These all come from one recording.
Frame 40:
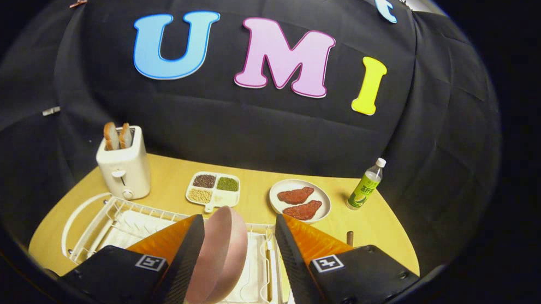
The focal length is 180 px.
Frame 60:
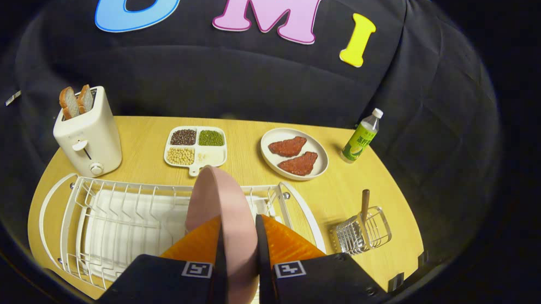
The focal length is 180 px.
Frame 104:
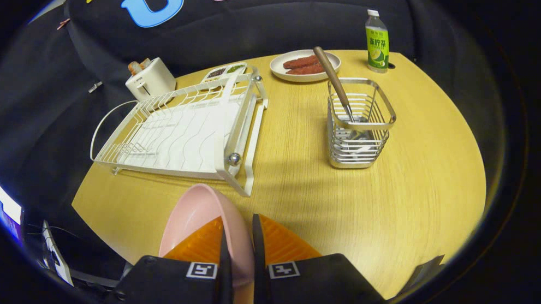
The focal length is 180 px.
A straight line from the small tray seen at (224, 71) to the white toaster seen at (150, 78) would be 9.4 inches long.
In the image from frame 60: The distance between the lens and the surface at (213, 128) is 17.9 inches.
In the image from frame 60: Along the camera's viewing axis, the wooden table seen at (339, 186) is 17.9 inches out.
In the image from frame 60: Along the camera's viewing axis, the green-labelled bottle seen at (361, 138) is 18.8 inches out.
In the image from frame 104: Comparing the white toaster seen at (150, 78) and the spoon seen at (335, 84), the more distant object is the white toaster.
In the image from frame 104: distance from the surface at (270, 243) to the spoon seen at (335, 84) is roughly 8.8 inches
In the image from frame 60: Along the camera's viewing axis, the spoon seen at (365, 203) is 10.5 inches out.
